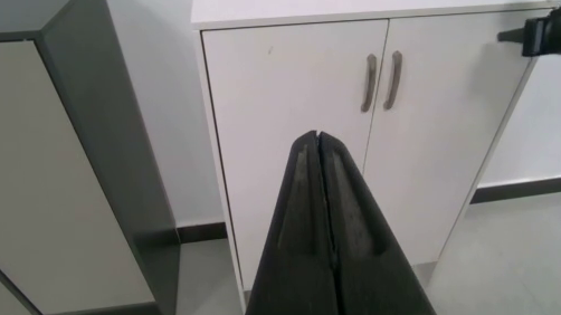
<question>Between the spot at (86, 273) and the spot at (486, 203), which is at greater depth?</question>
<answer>spot at (486, 203)</answer>
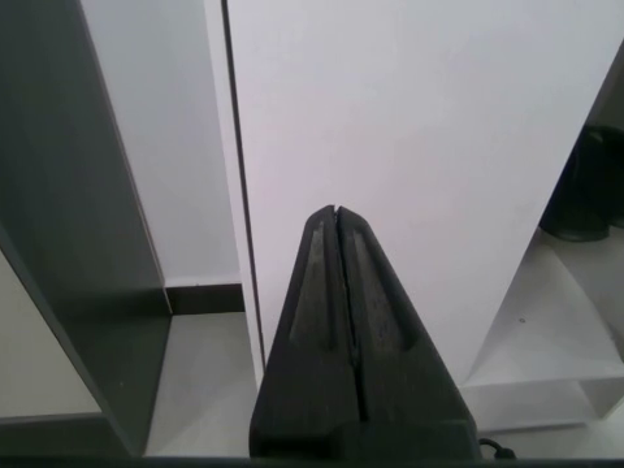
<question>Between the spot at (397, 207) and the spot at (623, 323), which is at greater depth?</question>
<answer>spot at (623, 323)</answer>
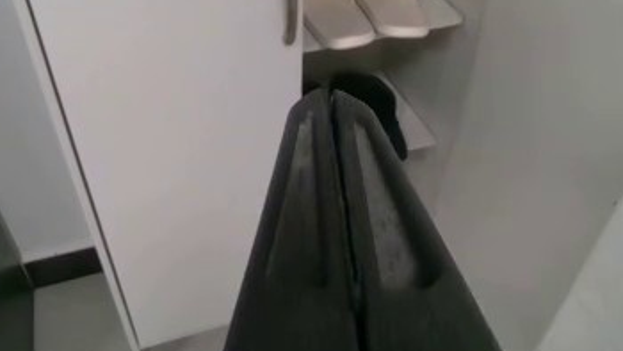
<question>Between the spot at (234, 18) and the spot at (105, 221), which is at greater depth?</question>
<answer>spot at (105, 221)</answer>
